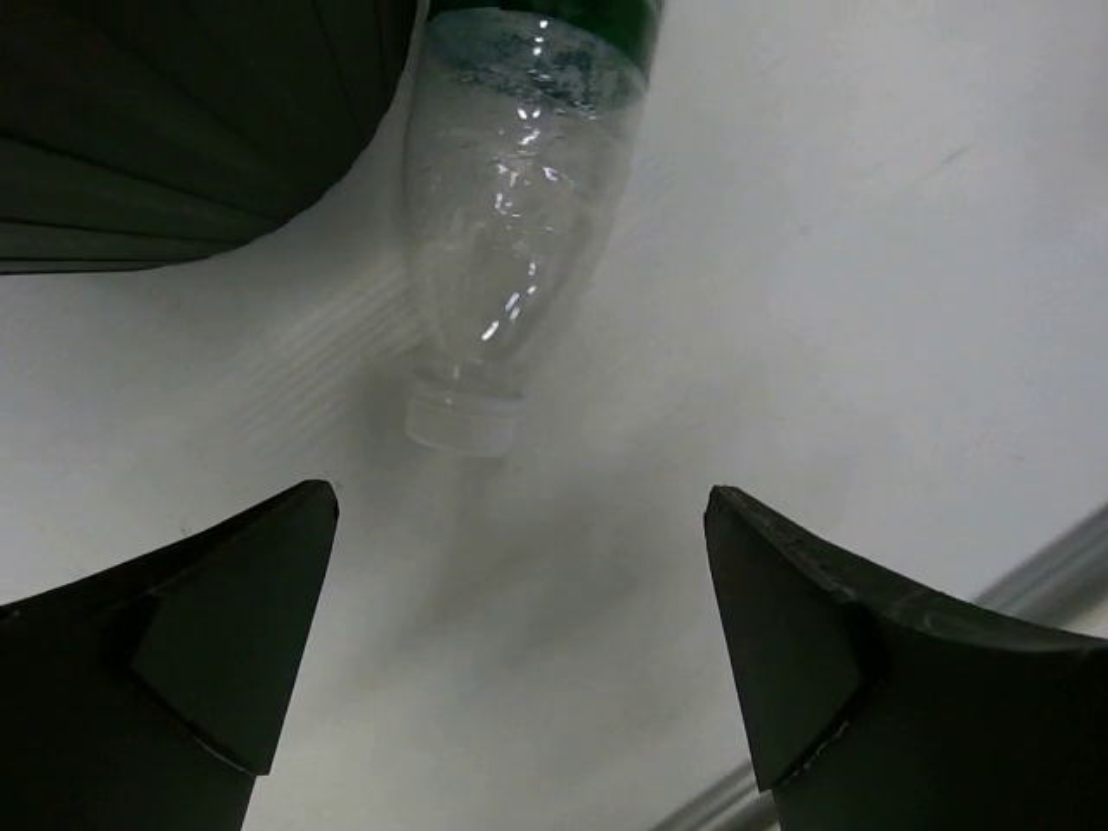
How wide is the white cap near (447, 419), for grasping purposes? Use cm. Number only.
1.7
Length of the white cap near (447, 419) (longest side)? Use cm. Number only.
3.1
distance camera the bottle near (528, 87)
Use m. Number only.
0.165
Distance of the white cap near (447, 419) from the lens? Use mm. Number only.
188
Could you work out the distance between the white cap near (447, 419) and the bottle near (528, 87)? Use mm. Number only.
87
